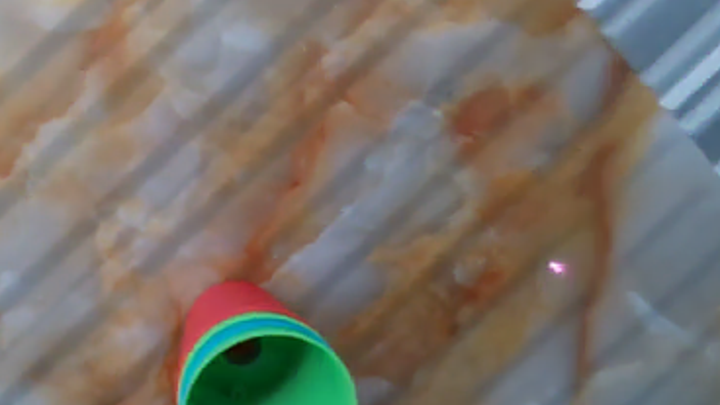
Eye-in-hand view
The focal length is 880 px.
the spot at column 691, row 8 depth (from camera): 528mm.
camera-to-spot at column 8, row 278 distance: 450mm.
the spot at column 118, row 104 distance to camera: 449mm.
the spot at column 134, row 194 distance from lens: 460mm.
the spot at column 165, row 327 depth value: 478mm.
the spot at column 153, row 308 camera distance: 474mm.
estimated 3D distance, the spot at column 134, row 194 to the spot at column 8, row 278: 79mm.
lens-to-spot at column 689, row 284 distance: 560mm.
